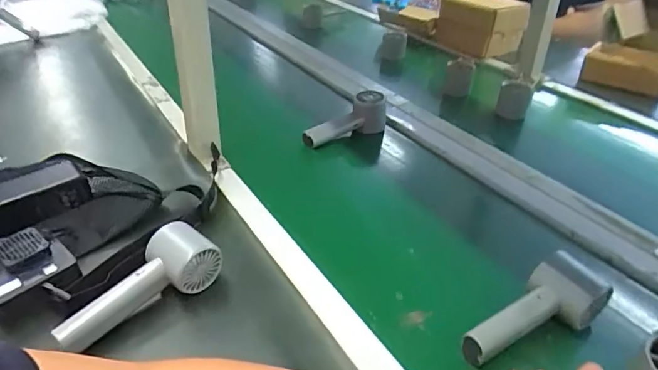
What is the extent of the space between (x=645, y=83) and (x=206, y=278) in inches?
39.80

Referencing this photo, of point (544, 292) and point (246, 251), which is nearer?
point (544, 292)

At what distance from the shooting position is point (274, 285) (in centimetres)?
48.9

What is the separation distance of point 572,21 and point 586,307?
112.2 centimetres

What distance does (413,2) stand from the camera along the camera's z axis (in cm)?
146.4

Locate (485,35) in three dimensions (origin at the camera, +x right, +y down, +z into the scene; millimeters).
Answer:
(383, -365, 1132)

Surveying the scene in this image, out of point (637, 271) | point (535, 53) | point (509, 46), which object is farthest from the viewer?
point (509, 46)

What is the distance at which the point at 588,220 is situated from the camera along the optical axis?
0.580 metres

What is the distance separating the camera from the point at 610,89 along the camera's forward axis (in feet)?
3.374

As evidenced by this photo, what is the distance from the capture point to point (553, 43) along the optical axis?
1.277 m

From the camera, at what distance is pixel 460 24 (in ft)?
3.811

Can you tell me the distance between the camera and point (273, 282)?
1.614 ft

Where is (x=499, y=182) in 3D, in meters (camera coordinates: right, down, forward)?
(0.259, -0.004, 0.707)

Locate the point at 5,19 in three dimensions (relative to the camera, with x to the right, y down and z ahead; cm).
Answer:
(-79.8, -40.8, 114.5)

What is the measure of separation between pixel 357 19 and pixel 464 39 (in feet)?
1.293

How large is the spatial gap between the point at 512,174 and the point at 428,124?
19.8 centimetres

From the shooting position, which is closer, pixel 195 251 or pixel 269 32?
pixel 195 251

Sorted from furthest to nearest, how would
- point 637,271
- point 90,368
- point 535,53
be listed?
point 535,53
point 637,271
point 90,368

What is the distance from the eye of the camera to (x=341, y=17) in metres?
1.474

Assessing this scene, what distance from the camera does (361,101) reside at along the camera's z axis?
2.600ft

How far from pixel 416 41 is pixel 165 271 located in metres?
0.945

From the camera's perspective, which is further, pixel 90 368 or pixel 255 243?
pixel 255 243

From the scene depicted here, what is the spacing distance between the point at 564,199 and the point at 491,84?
0.522 m
